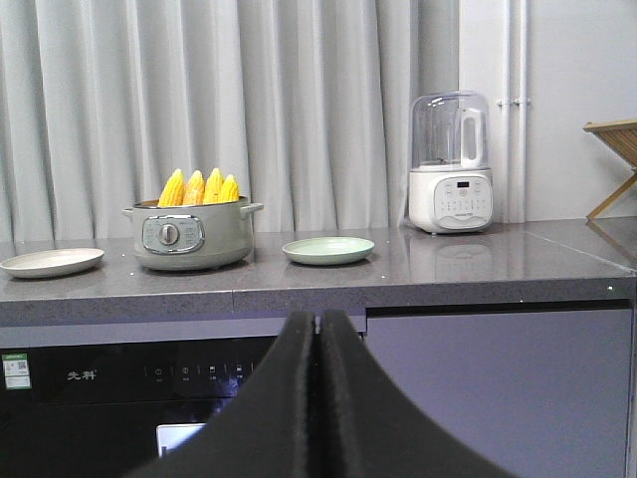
> Shove the white blender toward the corn: does it go left or right in this picture? Answer in JSON.
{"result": "left"}
> To make the white blender bump the corn by a sideways shove, should the shove go leftward or rightward, as the camera sees it? Answer in JSON.
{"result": "leftward"}
> Measuring x from the photo's centre, increasing to the right, is the wooden rack at pixel (x=618, y=134)'s horizontal error positive or negative? Answer in JSON.
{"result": "positive"}
